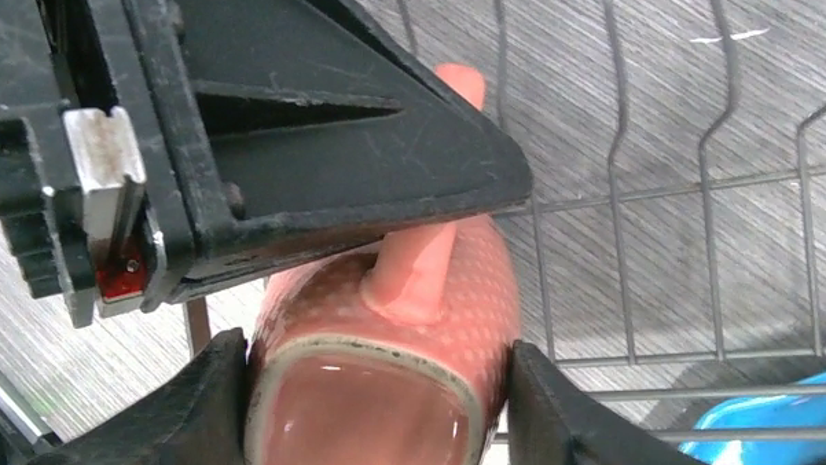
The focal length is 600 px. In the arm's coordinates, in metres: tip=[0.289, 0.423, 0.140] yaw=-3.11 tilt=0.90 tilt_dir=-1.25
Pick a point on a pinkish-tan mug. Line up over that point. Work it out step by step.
Pinkish-tan mug: at (389, 322)
Spot straight below the gripper: (382, 351)
Error right in the image: about 0.012 m
Error up in the image: about 0.010 m
Image right, in the arm's axes = (cos(yaw), sin(yaw)) = (cos(-3.11), sin(-3.11)) = (-1.000, -0.032)
Image up, in the arm's axes = (-sin(yaw), cos(yaw)) = (0.032, -1.000)
Move = error right * image right + error up * image up = 0.012 * (-1.000, -0.032) + 0.010 * (0.032, -1.000) = (-0.012, -0.010) m
Goal = tip + move = (0.289, 0.423) + (-0.012, -0.010) = (0.277, 0.413) m
Length of the move = sqrt((-0.012)^2 + (-0.010)^2) = 0.016 m
Lined up already (within 0.02 m)? 0.016 < 0.02, so yes
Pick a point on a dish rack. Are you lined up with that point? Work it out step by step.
Dish rack: at (729, 88)
Spot straight below the gripper: (382, 351)
Error right in the image: about 0.096 m
Error up in the image: about 0.090 m
Image right, in the arm's axes = (cos(yaw), sin(yaw)) = (cos(-3.11), sin(-3.11)) = (-1.000, -0.032)
Image up, in the arm's axes = (-sin(yaw), cos(yaw)) = (0.032, -1.000)
Move = error right * image right + error up * image up = 0.096 * (-1.000, -0.032) + 0.090 * (0.032, -1.000) = (-0.093, -0.093) m
Goal = tip + move = (0.289, 0.423) + (-0.093, -0.093) = (0.196, 0.330) m
Length of the move = sqrt((-0.093)^2 + (-0.093)^2) = 0.132 m
Lined up (within 0.02 m)? 0.132 >= 0.02, so no
